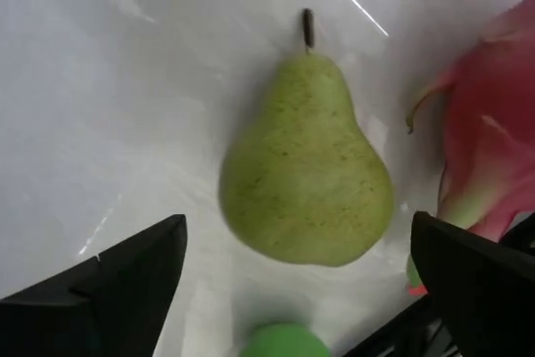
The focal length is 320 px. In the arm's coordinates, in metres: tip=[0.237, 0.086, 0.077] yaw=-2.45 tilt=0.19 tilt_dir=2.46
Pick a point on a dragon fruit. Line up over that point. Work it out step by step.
Dragon fruit: at (517, 84)
Where the gripper would land: (299, 202)
Gap right in the image ≈ 0.086 m
Gap up in the image ≈ 0.039 m
Image right, in the arm's axes = (cos(yaw), sin(yaw)) = (cos(-2.45), sin(-2.45)) = (-0.770, -0.638)
Image up, in the arm's axes = (-sin(yaw), cos(yaw)) = (0.638, -0.770)
Move = gap right · image right + gap up · image up = 0.086 · (-0.770, -0.638) + 0.039 · (0.638, -0.770) = (-0.041, -0.085) m
New position = tip + move = (0.237, 0.086) + (-0.041, -0.085) = (0.196, 0.001) m
Length of the move = √((-0.041)² + (-0.085)²) = 0.094 m
Lined up already (within 0.02 m)? 0.094 ≥ 0.02, so no
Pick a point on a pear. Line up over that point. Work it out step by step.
Pear: at (306, 188)
Where the gripper would land: (299, 202)
Gap right in the image ≈ 0.003 m
Gap up in the image ≈ 0.004 m
Image right, in the arm's axes = (cos(yaw), sin(yaw)) = (cos(-2.45), sin(-2.45)) = (-0.770, -0.638)
Image up, in the arm's axes = (-sin(yaw), cos(yaw)) = (0.638, -0.770)
Move = gap right · image right + gap up · image up = 0.003 · (-0.770, -0.638) + 0.004 · (0.638, -0.770) = (0.000, -0.005) m
New position = tip + move = (0.237, 0.086) + (0.000, -0.005) = (0.237, 0.081) m
Length of the move = √(0.000² + (-0.005)²) = 0.005 m
Lined up already (within 0.02 m)? 0.005 < 0.02, so yes
